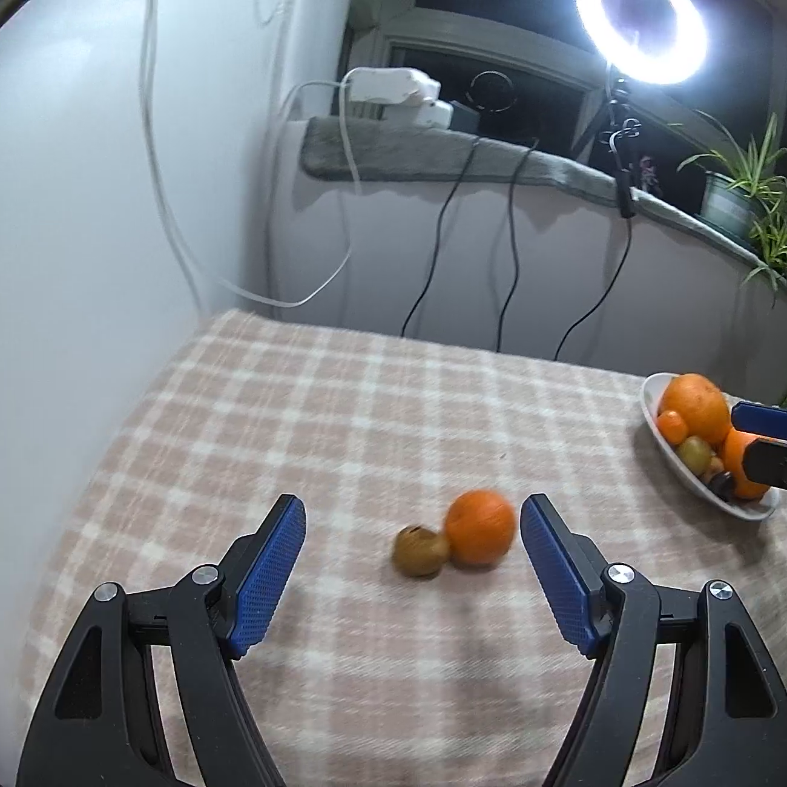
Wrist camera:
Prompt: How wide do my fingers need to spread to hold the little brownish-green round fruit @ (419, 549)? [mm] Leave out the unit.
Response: 28

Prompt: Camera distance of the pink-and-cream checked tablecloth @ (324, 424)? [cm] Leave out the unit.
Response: 24.4

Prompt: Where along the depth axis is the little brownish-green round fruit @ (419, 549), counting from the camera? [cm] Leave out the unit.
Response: 16.8

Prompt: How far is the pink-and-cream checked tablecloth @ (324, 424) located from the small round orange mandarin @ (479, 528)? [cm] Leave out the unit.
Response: 12.6

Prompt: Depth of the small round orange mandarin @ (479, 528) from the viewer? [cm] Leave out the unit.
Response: 17.1

